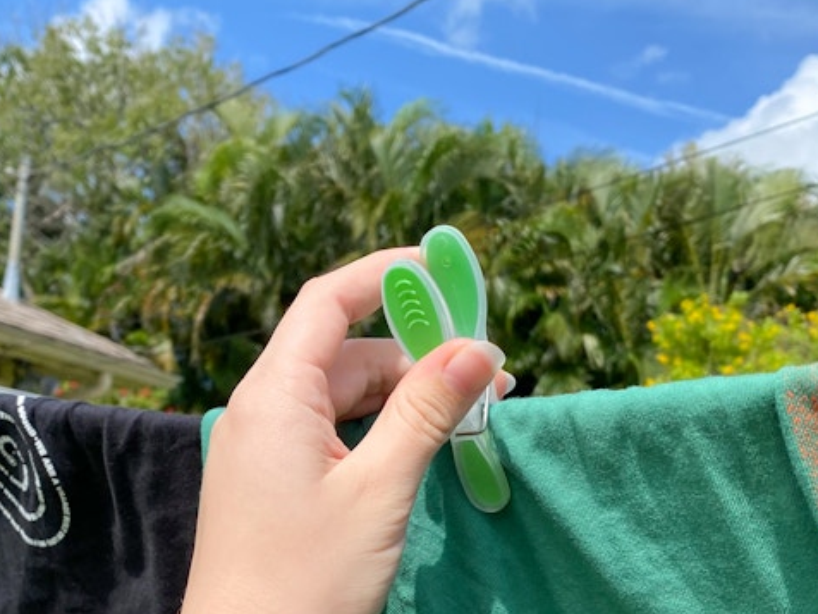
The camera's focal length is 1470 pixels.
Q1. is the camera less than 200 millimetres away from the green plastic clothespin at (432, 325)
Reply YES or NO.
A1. NO

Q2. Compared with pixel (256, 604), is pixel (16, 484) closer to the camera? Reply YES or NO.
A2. NO

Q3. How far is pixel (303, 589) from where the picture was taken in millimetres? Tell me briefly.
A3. The estimated depth of pixel (303, 589) from the camera is 391 millimetres.

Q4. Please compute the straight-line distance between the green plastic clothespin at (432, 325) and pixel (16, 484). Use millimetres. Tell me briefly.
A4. Measured point to point, the green plastic clothespin at (432, 325) and pixel (16, 484) are 190 millimetres apart.

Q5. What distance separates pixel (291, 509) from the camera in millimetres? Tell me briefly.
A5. The camera is separated from pixel (291, 509) by 400 millimetres.

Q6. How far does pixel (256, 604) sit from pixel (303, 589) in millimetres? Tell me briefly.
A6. Pixel (256, 604) lies at a distance from pixel (303, 589) of about 13 millimetres.

